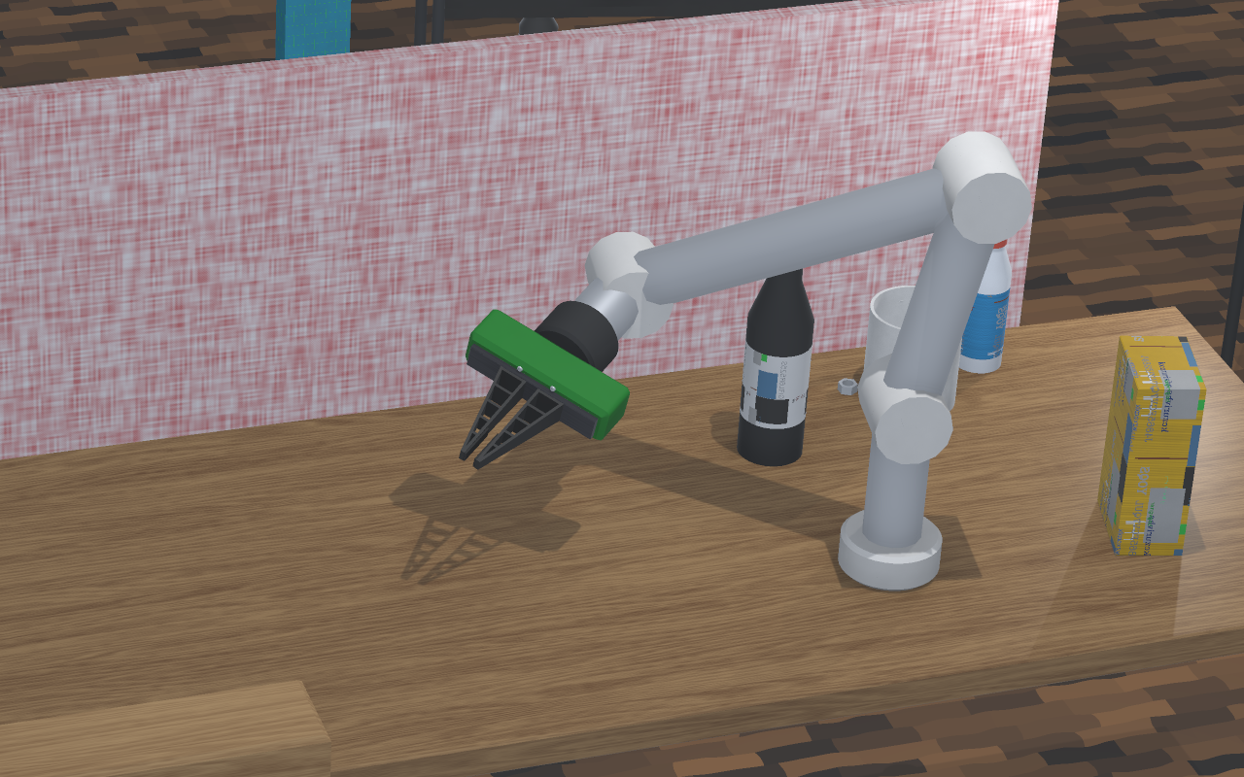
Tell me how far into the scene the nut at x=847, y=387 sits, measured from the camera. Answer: about 3.98 m
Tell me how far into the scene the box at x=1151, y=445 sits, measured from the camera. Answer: about 3.71 m
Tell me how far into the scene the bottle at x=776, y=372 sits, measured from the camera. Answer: about 3.81 m
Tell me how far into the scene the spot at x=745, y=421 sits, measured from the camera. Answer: about 3.85 m
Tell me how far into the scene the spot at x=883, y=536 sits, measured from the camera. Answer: about 3.69 m
